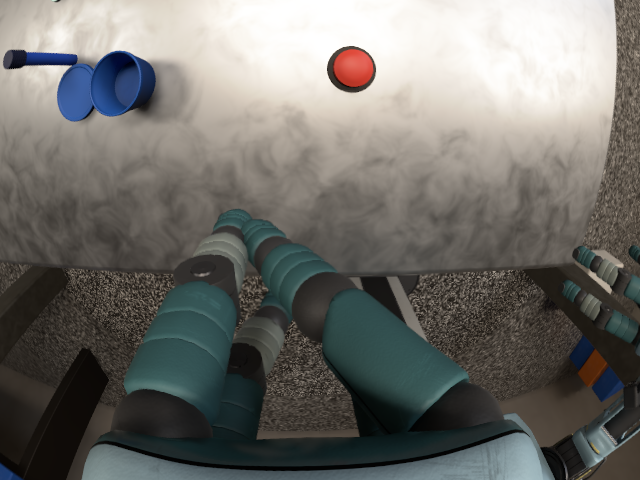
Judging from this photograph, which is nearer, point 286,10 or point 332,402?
point 286,10

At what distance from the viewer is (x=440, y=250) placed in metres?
0.485

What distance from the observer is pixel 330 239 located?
1.522 feet

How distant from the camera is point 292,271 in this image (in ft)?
0.258

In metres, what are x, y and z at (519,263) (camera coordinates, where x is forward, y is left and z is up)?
(0.514, -0.421, -0.050)

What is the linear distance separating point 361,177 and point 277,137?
0.135 meters

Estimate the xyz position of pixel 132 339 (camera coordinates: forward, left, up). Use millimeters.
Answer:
(1631, 1287, -683)

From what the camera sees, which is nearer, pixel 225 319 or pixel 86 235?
pixel 225 319

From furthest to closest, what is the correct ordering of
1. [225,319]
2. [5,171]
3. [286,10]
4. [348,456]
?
1. [5,171]
2. [286,10]
3. [225,319]
4. [348,456]

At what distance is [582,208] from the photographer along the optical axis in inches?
18.22

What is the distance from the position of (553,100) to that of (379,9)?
13.72 inches

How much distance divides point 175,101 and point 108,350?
2.198 metres

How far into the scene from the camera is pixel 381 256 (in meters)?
0.484

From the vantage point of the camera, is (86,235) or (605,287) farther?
(605,287)

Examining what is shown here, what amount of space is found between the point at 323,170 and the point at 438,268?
27.7 cm

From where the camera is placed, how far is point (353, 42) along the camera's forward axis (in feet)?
1.083

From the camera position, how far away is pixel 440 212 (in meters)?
0.452

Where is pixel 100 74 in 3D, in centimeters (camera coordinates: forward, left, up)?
(28.0, 30.9, 23.3)

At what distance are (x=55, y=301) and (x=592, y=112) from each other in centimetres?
281.8

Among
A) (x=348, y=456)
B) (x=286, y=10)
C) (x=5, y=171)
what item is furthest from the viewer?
(x=5, y=171)

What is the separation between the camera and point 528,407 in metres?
2.202

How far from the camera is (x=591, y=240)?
1.484 m

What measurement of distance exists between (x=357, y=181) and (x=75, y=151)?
1.592 feet
